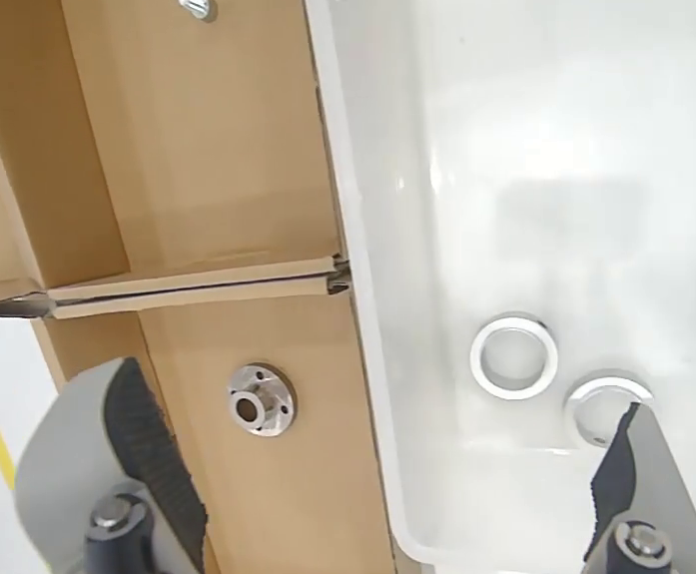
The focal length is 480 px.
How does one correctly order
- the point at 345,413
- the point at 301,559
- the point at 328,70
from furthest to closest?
the point at 301,559
the point at 345,413
the point at 328,70

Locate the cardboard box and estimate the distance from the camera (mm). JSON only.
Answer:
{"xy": [88, 150], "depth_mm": 369}

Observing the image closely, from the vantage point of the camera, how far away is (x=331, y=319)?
1.030ft

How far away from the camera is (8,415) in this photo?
1.669m

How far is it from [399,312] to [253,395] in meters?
0.145

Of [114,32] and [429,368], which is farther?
[114,32]

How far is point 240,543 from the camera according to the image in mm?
394

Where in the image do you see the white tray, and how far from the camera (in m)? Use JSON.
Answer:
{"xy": [658, 150], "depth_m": 0.231}

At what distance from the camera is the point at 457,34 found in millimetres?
259

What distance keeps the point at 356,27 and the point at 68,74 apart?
247 millimetres

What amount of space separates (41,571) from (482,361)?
93.49 inches

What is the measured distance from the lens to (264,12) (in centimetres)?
30.0

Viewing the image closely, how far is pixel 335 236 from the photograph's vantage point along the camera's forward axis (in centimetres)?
30.5

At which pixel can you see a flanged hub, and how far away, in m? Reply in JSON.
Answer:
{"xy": [263, 397], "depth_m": 0.333}

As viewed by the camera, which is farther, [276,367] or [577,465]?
[276,367]

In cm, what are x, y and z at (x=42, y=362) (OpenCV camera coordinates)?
(-96.8, 23.6, 153.2)

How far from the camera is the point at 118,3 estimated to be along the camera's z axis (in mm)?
341

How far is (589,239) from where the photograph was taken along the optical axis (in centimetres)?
24.9

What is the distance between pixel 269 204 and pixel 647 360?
242mm

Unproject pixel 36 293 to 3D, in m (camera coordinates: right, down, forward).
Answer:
(-0.208, 0.005, 0.332)
